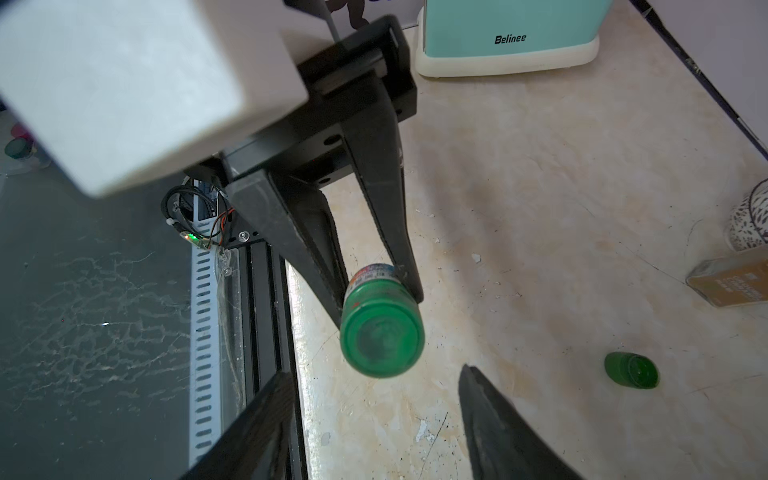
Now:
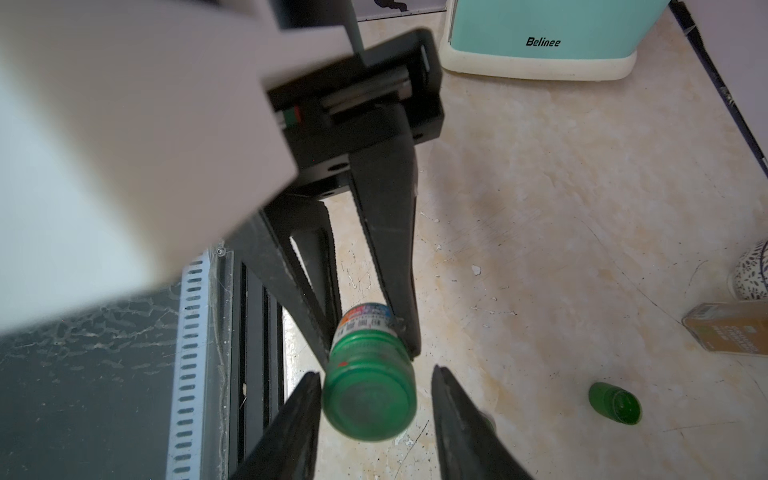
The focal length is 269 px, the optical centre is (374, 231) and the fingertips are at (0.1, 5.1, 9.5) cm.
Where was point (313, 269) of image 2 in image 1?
[319, 242]
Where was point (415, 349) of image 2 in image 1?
[417, 294]
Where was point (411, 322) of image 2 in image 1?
[411, 268]
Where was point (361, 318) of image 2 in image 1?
[367, 274]
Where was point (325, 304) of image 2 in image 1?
[333, 271]
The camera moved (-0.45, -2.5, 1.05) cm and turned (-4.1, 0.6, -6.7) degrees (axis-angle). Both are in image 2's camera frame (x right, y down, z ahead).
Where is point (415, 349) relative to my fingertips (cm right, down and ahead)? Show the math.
In image 1: (417, 294)
Lens distortion: small
Without the rotation = (417, 294) rotated by (4.1, -0.6, 6.7) degrees = (407, 278)
Disparity in y = 278 - 349 = -71 px
Pixels from centre = 278 - 231 = 47 px
Depth = (focal length * move down - pixels from centre * move ahead) / disparity = (269 * (-2.5) - 47 * 1.05) / (-71) = (-672.5 - 49.35) / (-71) = -721.85 / (-71) = 10.2 cm
Right of the camera ~ 1.5 cm
Down from the camera ~ 4.2 cm
Offset = (right, down, depth) - fingertips = (1.5, 4.2, 10.2) - (0.1, 5.1, 9.5) = (1.4, -0.9, 0.7) cm
Between the fingers? maybe
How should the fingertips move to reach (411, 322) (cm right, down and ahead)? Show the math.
In image 1: (411, 268)
Lens distortion: small
Without the rotation = (411, 268) rotated by (4.1, -0.6, 6.7) degrees = (404, 252)
Disparity in y = 252 - 322 = -70 px
Pixels from centre = 252 - 231 = 21 px
Depth = (focal length * move down - pixels from centre * move ahead) / disparity = (269 * (-2.5) - 21 * 1.05) / (-70) = (-672.5 - 22.05) / (-70) = -694.55 / (-70) = 9.9 cm
Right of the camera ~ 1.4 cm
Down from the camera ~ 3.1 cm
Offset = (right, down, depth) - fingertips = (1.4, 3.1, 9.9) - (0.1, 5.1, 9.5) = (1.3, -2.0, 0.4) cm
Between the fingers? maybe
